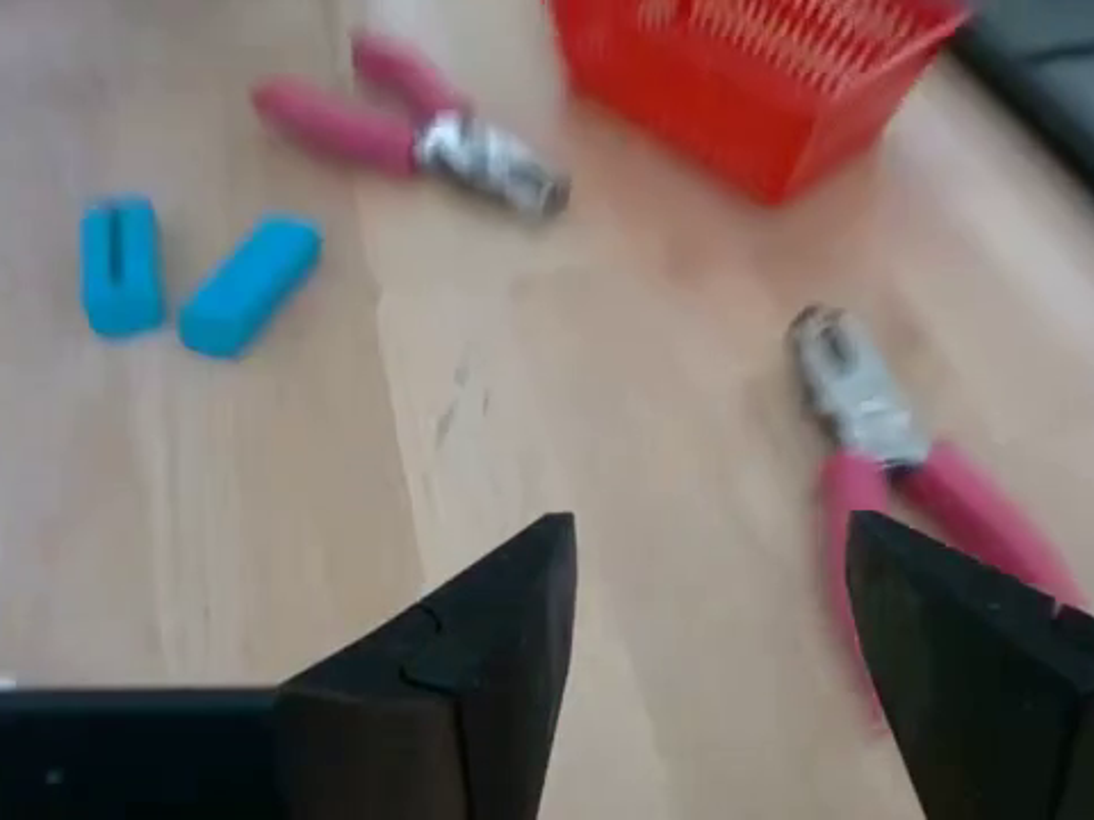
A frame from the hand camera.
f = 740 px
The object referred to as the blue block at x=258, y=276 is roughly 6 cm long.
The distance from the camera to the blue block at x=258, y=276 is 25 cm.
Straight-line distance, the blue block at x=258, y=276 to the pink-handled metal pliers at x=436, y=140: 9 cm.
